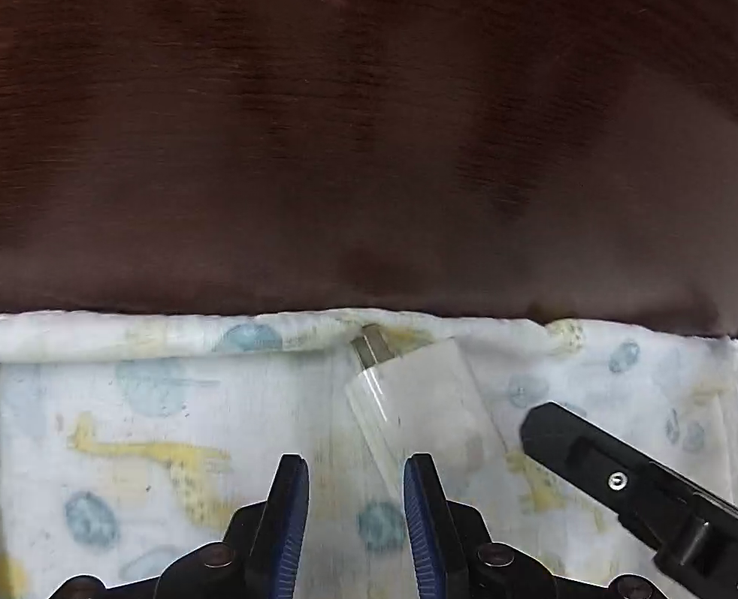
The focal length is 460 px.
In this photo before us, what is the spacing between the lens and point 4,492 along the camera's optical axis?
107 millimetres

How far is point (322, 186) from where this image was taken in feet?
0.343

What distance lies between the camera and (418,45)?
7.5 centimetres

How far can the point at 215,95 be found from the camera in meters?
0.078

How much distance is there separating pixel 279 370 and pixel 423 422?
0.047m

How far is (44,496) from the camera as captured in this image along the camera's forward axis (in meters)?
0.111

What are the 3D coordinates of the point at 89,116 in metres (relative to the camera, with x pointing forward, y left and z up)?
(0.074, 0.054, 0.037)

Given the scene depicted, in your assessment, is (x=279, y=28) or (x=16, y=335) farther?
(x=16, y=335)

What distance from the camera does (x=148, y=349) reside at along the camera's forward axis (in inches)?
5.50

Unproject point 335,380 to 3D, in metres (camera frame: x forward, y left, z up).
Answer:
(0.143, 0.010, -0.025)

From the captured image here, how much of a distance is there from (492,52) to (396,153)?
0.031m

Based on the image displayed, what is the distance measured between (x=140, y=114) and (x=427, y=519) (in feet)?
0.321

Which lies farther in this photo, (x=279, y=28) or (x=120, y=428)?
(x=120, y=428)

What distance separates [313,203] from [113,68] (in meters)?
0.057

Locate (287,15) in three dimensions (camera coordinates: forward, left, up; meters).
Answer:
(0.066, 0.013, 0.048)

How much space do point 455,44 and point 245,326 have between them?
0.102 m

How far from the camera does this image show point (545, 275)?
0.150 metres

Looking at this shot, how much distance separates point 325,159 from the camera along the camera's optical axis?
97 millimetres

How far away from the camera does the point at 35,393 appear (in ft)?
0.423
